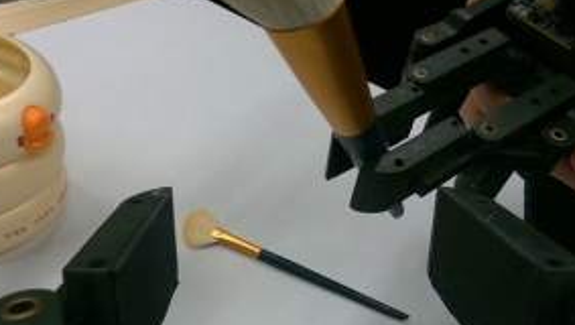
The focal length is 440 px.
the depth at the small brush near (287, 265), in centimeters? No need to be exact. Depth: 29 cm.
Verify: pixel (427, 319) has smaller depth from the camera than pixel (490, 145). No
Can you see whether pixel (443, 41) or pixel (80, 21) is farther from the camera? Looks like pixel (80, 21).
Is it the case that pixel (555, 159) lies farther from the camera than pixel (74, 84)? No
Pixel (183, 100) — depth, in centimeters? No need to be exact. 42 cm from the camera.
